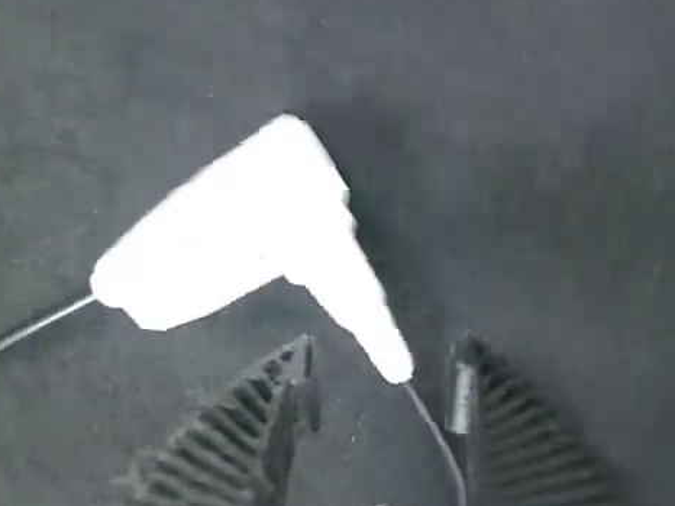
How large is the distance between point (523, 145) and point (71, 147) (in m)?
0.099

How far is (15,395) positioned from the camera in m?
0.169

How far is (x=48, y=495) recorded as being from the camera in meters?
0.179

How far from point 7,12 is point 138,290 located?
0.062m

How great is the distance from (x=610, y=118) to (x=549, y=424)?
72 millimetres

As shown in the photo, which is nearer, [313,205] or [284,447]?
[284,447]

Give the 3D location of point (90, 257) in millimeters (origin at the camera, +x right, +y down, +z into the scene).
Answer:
(-57, 1, 157)

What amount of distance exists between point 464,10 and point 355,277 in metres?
0.059

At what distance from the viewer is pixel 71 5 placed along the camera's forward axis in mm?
138

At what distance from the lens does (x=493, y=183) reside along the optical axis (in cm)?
14.6

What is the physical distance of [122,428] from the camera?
0.562ft

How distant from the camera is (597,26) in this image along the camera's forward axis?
0.441ft

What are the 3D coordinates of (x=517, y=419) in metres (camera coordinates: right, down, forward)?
(0.029, 0.027, 0.103)

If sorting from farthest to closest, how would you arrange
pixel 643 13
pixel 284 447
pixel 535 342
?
pixel 535 342, pixel 643 13, pixel 284 447

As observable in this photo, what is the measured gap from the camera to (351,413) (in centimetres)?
16.7

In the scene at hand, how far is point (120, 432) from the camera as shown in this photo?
172mm

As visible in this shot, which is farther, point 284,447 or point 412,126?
point 412,126

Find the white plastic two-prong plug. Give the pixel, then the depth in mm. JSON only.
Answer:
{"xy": [223, 239], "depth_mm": 140}
